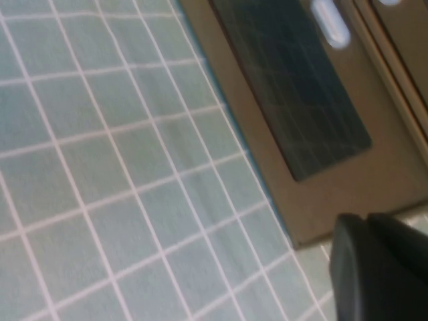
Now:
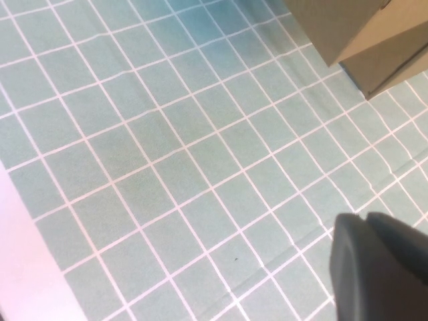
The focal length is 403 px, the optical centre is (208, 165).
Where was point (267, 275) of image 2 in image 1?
out of view
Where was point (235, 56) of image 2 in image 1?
[116, 166]
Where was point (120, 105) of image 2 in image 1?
out of view
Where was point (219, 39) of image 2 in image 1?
[96, 135]
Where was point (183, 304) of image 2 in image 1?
out of view
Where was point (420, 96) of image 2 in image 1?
hidden
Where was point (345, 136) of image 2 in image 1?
[257, 308]
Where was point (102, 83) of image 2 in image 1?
out of view
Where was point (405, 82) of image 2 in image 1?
hidden
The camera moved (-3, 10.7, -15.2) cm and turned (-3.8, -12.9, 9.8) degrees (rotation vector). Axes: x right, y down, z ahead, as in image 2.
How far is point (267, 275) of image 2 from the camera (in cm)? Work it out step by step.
Match in image 1: out of view, so can't triangulate
Estimated depth ≈ 35.7 cm
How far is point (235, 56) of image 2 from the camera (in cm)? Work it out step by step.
Match in image 1: (116, 166)
Lens distortion: small
With the camera's turn undone = (116, 166) rotated by (3.8, 12.9, -9.8) degrees = (207, 147)
Parallax in y = 147 − 56 = 91 px
Pixels from centre = 147 − 165 = -18 px
Depth = (focal length × move down − pixels from centre × move ahead) / parallax = (403 × 10.7 − (-18) × (-15.2)) / 91 = (4312.1 − 273.6) / 91 = 4038.5 / 91 = 44.4 cm
